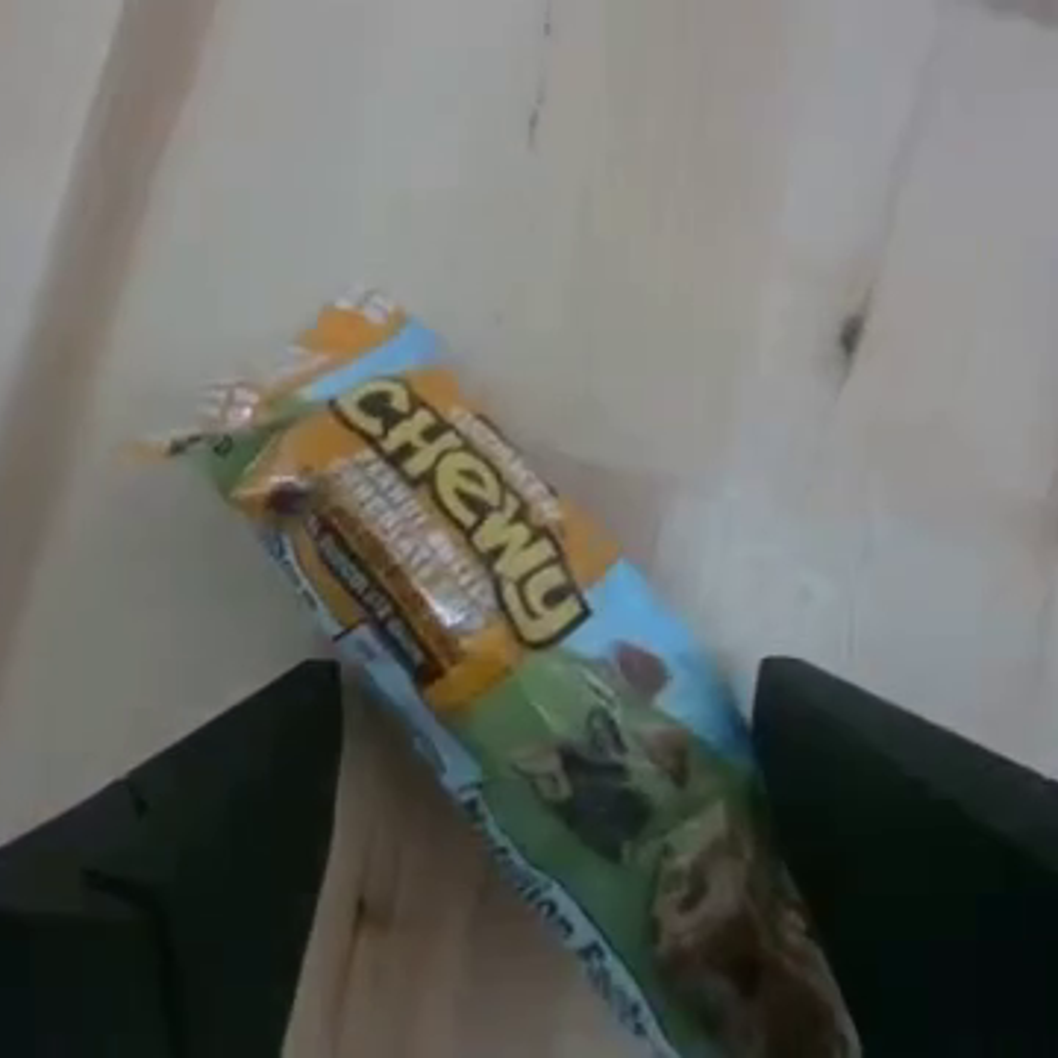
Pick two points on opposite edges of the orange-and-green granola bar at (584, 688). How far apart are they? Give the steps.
Real size ~ 3.1 cm
Edges: (453, 794), (675, 615)
Apparent size = sqrt((675 - 453)**2 + (794 - 615)**2) = 285 px
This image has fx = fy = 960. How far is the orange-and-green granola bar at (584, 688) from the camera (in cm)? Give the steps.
Distance = focal length * real size / apparent size = 960 * 3.1 / 285 = 10.4 cm
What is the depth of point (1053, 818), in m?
0.07
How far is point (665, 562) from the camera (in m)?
0.12
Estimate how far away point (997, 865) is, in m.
0.07
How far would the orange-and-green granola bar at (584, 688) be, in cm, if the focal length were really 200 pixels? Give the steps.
Distance = focal length * real size / apparent size = 200 * 3.1 / 285 = 2.2 cm
